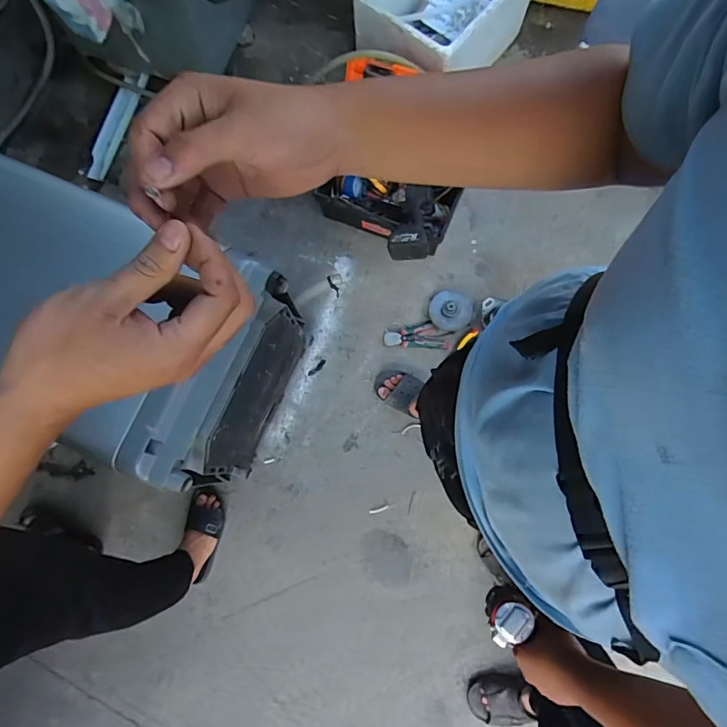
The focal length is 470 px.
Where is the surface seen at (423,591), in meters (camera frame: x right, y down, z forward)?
(0.178, 0.673, 1.378)

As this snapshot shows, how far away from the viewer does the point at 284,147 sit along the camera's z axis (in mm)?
288

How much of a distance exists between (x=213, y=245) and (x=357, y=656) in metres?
1.432

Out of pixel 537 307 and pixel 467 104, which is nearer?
pixel 467 104

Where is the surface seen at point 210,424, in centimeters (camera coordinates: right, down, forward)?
(-33.5, 13.4, 102.4)

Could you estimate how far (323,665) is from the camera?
135.4cm

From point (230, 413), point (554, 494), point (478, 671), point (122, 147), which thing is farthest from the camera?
point (122, 147)

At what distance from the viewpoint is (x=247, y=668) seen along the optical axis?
1355mm

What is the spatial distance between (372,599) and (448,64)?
1675 millimetres

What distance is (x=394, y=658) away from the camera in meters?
1.358

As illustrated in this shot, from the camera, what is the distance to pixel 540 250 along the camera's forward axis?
1.573 metres

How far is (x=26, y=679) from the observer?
4.283 feet

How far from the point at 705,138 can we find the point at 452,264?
4.625ft

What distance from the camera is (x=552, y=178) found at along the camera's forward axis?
385mm

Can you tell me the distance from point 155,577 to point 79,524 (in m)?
0.450

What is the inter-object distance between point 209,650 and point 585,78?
159.8 cm

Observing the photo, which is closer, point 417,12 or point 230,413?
point 230,413

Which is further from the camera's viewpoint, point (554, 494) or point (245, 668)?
point (245, 668)

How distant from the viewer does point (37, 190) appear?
1064mm

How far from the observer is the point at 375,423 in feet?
4.876

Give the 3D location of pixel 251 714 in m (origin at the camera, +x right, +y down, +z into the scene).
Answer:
(-0.320, 0.998, 1.328)

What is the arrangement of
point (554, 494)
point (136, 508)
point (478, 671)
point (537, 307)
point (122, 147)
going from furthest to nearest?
point (122, 147) > point (136, 508) > point (478, 671) > point (537, 307) > point (554, 494)

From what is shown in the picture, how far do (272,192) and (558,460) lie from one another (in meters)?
0.285
